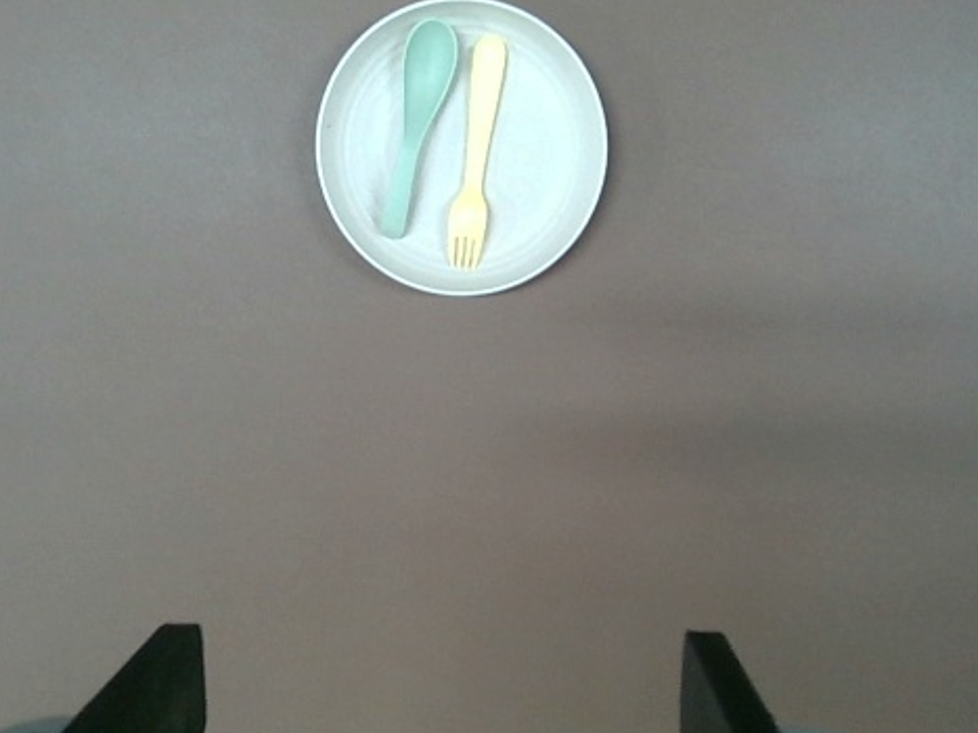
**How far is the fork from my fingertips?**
about 44.6 cm

